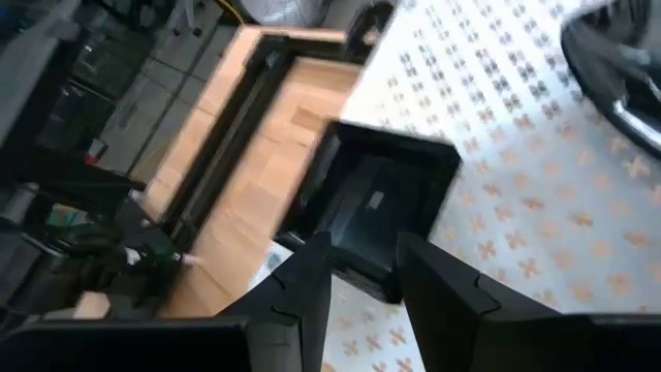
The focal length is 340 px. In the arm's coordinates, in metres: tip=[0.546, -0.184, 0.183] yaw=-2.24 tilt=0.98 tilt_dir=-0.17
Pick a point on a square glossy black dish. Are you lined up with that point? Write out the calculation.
Square glossy black dish: pixel (377, 211)
Where the gripper would land if lowered straight down: (422, 267)
Error right in the image ≈ -0.007 m
Error up in the image ≈ 0.020 m
Image right, in the arm's axes = (cos(yaw), sin(yaw)) = (cos(-2.24), sin(-2.24)) = (-0.620, -0.784)
Image up, in the arm's axes = (-sin(yaw), cos(yaw)) = (0.784, -0.620)
Move = error right × image right + error up × image up = -0.007 × (-0.620, -0.784) + 0.020 × (0.784, -0.620) = (0.020, -0.007) m
Goal = tip + move = (0.546, -0.184) + (0.020, -0.007) = (0.566, -0.191) m
Distance to move = √(0.020² + (-0.007)²) = 0.021 m
Lined up (within 0.02 m)? 0.021 ≥ 0.02, so no
